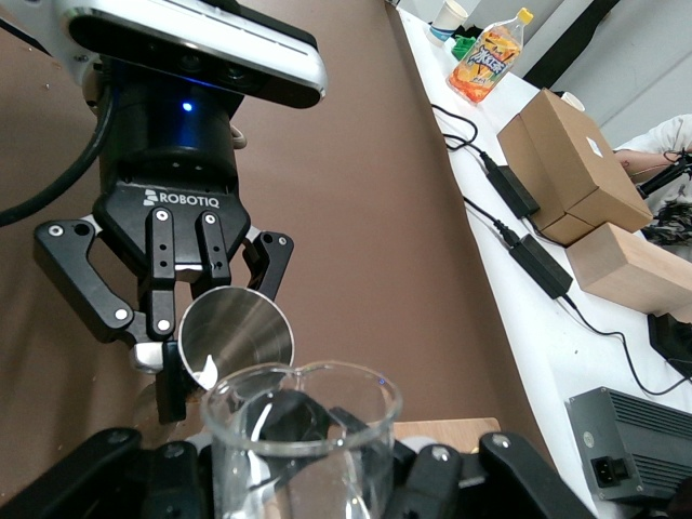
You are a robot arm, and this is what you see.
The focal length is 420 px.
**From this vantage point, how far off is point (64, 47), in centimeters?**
20.1 centimeters

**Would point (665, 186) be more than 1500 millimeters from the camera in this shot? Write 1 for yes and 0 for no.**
0

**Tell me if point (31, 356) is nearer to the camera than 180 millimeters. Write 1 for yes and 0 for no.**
0

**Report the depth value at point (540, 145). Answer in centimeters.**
82.3 centimeters

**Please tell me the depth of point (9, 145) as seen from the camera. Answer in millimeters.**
355 millimeters

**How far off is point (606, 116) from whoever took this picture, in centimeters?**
225.8 centimeters

